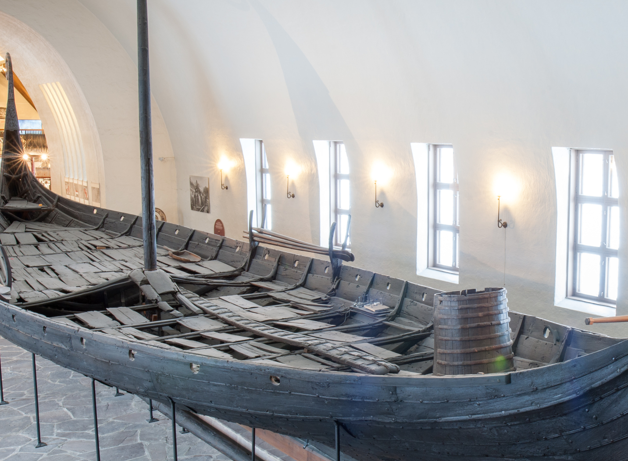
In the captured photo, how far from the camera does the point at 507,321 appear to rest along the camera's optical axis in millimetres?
4388

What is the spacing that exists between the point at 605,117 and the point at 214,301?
4370mm

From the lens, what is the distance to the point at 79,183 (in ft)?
64.4

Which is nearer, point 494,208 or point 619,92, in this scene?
point 619,92

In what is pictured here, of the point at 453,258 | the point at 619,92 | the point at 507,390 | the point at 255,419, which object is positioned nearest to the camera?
the point at 507,390

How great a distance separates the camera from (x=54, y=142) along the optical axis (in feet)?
69.3

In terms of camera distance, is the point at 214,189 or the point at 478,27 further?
the point at 214,189

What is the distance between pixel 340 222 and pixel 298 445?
700 cm

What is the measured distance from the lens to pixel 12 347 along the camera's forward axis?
11.0 meters

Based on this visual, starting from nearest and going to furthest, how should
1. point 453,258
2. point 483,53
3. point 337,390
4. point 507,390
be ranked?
1. point 507,390
2. point 337,390
3. point 483,53
4. point 453,258

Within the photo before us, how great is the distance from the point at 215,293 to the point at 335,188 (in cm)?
509

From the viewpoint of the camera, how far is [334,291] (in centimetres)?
758

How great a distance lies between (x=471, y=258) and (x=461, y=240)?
0.28 metres

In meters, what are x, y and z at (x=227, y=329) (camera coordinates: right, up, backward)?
(-0.72, -0.86, -6.62)

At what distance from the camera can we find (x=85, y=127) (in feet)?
58.7

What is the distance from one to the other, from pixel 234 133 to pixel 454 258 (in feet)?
20.1

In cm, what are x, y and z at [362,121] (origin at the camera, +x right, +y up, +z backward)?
(74, 160, -1120)

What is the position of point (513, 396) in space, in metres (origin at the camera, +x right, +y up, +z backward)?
(0.88, -0.74, -3.20)

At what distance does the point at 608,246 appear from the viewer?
8289mm

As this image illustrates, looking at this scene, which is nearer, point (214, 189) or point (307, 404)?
point (307, 404)

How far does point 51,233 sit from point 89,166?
19.8 feet

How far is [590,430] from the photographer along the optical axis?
3.00 m

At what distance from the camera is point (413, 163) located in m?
10.5
